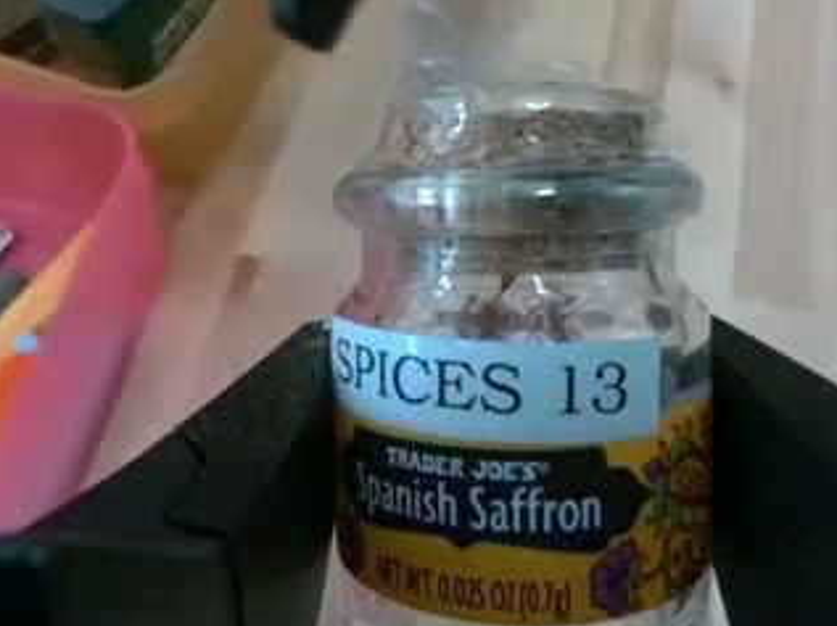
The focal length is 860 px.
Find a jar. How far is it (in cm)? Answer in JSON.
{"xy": [518, 331], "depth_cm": 7.6}
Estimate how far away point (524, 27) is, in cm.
36.5
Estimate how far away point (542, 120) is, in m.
0.083
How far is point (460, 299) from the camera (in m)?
0.079
